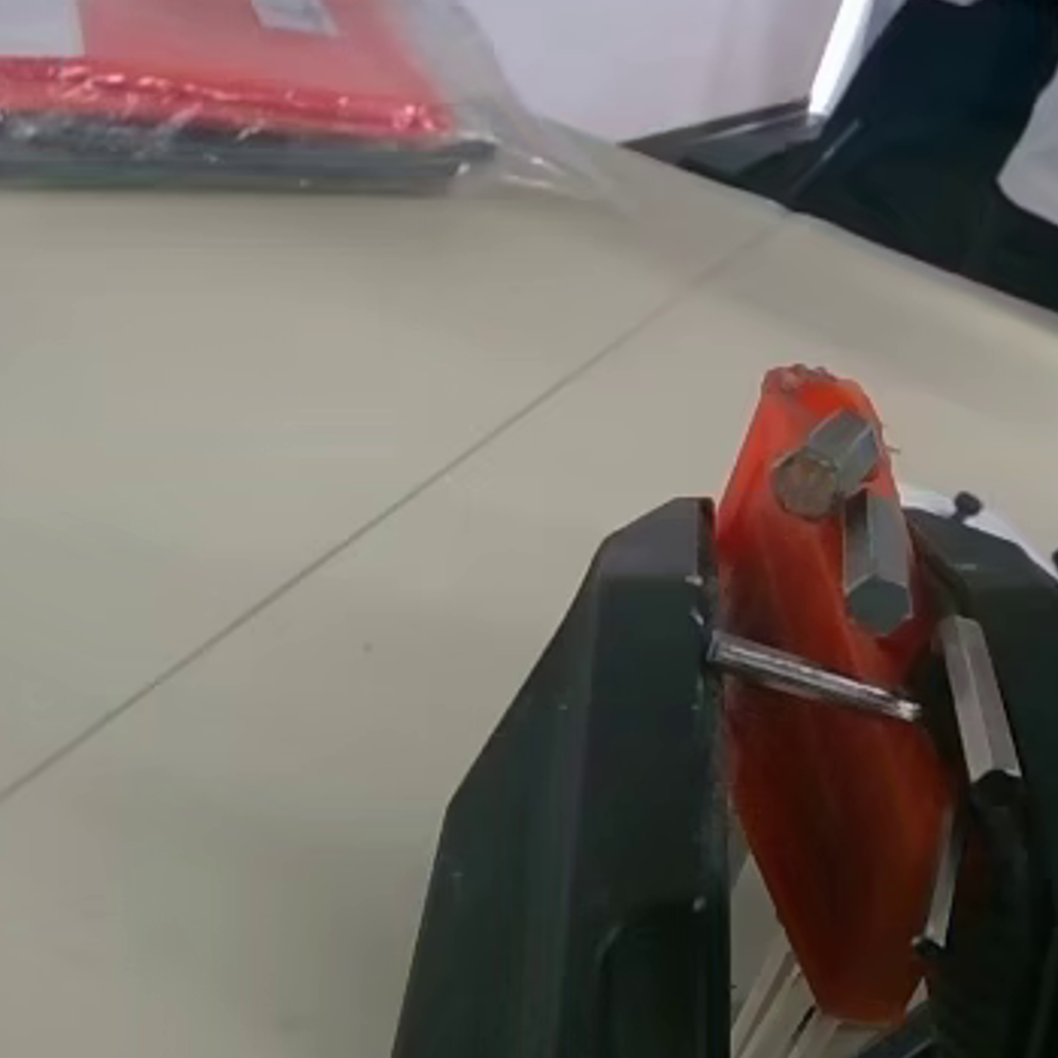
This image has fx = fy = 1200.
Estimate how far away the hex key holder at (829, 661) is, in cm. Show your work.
Real size ~ 4.5 cm
Edge pixels: (805, 367), (860, 1022)
Size in pixels = sqrt((860 - 805)**2 + (1022 - 367)**2) = 657 px
Distance from the camera = focal length * real size / size in pixels = 1200 * 4.5 / 657 = 8.2 cm
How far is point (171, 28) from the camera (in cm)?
54.6
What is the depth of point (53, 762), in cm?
27.2
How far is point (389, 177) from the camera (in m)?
0.594
